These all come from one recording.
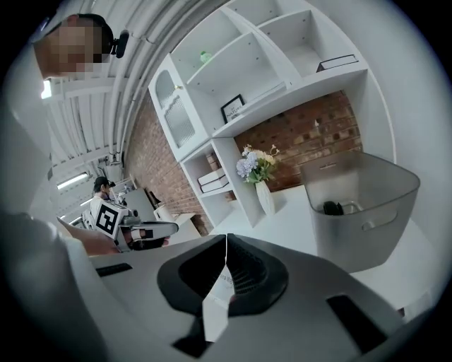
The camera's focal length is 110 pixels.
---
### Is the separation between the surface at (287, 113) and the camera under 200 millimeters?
No

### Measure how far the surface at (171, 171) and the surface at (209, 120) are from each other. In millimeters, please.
1018 millimeters

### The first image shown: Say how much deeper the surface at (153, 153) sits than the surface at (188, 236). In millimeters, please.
211 millimeters

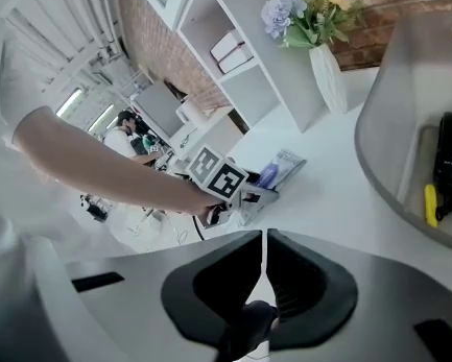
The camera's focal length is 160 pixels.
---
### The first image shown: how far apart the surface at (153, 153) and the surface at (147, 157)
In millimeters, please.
257 millimeters

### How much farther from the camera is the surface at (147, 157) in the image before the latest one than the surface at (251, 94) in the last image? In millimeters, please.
914 millimeters

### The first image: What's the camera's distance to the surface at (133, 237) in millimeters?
178 millimeters

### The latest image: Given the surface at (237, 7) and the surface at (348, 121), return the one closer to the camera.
The surface at (237, 7)

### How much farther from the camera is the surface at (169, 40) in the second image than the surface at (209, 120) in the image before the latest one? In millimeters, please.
606 millimeters

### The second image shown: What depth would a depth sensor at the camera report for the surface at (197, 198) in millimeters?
304 millimeters

